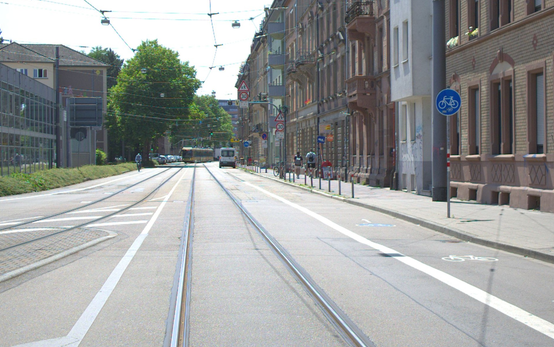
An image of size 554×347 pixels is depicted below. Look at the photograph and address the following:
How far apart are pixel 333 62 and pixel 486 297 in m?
52.6

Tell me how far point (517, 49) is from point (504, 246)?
9976 mm

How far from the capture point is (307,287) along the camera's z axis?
1156 cm

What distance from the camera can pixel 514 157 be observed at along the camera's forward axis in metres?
25.8

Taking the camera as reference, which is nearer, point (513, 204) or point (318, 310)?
point (318, 310)

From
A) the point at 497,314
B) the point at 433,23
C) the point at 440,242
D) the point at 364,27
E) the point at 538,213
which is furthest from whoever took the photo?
the point at 364,27

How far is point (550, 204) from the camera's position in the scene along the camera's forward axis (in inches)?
911

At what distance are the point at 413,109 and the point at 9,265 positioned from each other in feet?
89.3

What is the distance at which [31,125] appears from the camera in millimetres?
68266

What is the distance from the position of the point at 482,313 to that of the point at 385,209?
59.5ft

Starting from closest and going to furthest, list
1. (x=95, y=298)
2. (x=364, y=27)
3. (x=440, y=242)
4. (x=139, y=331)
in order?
(x=139, y=331)
(x=95, y=298)
(x=440, y=242)
(x=364, y=27)

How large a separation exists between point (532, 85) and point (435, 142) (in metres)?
11.1

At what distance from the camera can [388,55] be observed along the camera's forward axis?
4415 cm

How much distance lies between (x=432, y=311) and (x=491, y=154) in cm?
1879

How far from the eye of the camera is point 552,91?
2332cm

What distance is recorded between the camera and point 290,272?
12809mm

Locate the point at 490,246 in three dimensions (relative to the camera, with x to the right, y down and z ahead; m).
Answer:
(3.66, 1.25, 17.31)

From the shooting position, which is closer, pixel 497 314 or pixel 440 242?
pixel 497 314

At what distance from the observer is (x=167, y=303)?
34.1 feet

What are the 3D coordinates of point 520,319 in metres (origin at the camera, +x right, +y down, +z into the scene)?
(2.24, 1.33, 9.28)

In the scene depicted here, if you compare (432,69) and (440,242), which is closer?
(440,242)

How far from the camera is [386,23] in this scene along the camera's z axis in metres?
44.2

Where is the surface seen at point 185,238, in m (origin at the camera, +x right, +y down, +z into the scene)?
(-1.65, 1.16, 18.16)
